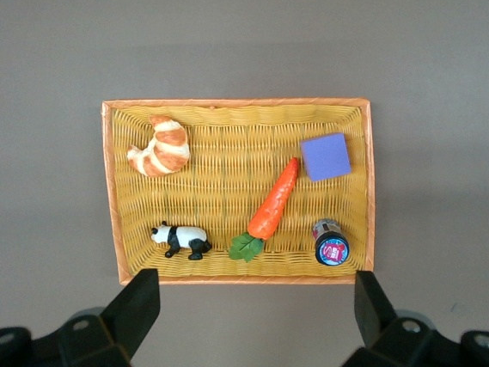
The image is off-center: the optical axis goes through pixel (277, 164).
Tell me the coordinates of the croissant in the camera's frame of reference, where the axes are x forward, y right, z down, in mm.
[499, -169, -13]
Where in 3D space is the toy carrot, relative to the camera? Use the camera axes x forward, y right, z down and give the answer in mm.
[530, -49, 130]
